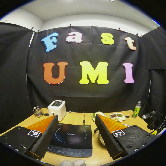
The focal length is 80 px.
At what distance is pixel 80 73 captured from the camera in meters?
0.835

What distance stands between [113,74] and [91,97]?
399 millimetres

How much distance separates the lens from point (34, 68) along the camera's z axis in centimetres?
76.0

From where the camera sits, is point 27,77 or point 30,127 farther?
point 27,77

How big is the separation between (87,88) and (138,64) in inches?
31.80

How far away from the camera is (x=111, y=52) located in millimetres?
824

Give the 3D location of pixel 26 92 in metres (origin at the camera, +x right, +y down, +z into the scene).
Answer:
(-0.709, 0.132, 0.721)

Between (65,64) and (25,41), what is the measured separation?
2.308ft

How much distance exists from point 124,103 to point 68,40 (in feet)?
3.911

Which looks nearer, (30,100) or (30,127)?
(30,127)

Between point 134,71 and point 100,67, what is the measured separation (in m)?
0.477

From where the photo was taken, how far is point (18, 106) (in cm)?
57.4

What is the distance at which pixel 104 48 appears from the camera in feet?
2.690

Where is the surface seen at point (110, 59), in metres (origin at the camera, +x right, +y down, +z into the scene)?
(0.348, -0.328, 0.828)

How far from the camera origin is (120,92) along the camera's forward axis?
81.9cm

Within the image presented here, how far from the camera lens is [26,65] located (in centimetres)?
73.6

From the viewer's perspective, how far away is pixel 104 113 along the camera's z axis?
0.733 meters

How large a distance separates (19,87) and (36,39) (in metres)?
0.821

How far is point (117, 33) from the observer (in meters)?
0.790

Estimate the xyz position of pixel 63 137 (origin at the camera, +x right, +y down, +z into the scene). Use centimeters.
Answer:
(-11.1, 37.0, 31.7)
